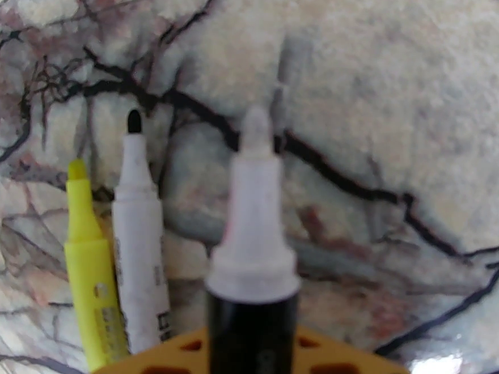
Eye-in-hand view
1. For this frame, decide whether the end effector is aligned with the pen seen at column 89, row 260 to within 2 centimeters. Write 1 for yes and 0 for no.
0
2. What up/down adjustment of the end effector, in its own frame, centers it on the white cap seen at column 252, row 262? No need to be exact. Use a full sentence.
Viewed through the wrist-mounted camera, the white cap seen at column 252, row 262 is displaced vertically from the gripper's boresight by 5 centimeters up.
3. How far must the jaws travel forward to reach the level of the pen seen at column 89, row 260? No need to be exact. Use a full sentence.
The pen seen at column 89, row 260 lies ahead of the gripper tips, along the gripper axis, by 2 centimeters.
